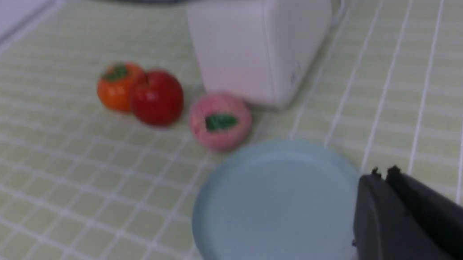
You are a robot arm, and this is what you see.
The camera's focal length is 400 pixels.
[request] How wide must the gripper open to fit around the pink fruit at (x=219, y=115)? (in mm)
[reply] I'd put it at 77 mm.
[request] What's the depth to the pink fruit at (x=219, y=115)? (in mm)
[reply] The depth is 489 mm.
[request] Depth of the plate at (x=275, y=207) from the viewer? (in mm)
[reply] Close to 425 mm.
